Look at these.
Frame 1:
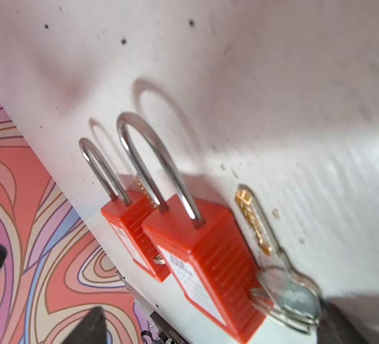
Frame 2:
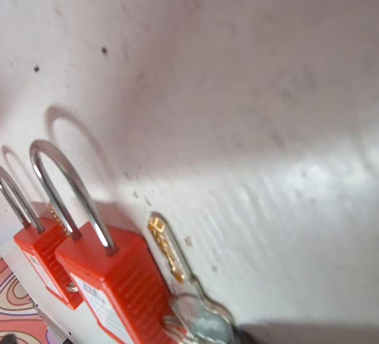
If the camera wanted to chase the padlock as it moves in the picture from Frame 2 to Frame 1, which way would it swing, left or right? right
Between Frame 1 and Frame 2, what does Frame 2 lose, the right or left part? left
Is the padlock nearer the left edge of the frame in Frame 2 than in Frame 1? yes
